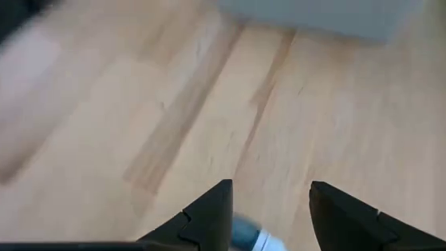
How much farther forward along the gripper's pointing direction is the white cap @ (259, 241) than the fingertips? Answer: 0.029 meters
